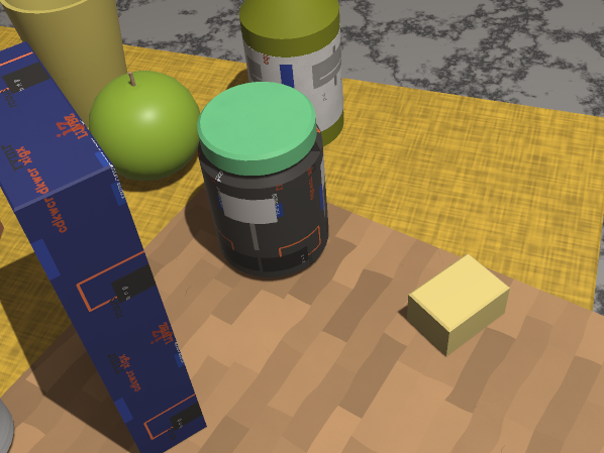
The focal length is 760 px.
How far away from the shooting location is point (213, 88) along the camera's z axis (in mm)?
600

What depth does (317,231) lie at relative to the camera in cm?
45.5

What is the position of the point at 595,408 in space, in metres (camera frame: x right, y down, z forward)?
(0.153, 0.095, 0.398)

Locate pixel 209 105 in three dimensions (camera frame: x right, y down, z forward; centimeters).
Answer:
(-5.1, -6.7, 42.3)

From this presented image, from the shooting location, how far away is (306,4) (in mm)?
470

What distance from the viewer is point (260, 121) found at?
41.0 centimetres

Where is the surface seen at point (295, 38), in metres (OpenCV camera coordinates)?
(-0.004, -0.117, 0.472)

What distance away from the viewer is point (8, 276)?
48.7 centimetres

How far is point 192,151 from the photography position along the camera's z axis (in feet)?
1.69

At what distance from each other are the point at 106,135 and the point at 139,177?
0.04 meters

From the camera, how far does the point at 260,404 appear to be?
1.357 feet

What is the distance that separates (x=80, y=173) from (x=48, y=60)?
11.79 inches

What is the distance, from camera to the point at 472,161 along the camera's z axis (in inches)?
20.68

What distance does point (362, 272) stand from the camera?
0.47m

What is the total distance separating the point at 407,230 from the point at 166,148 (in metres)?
0.17
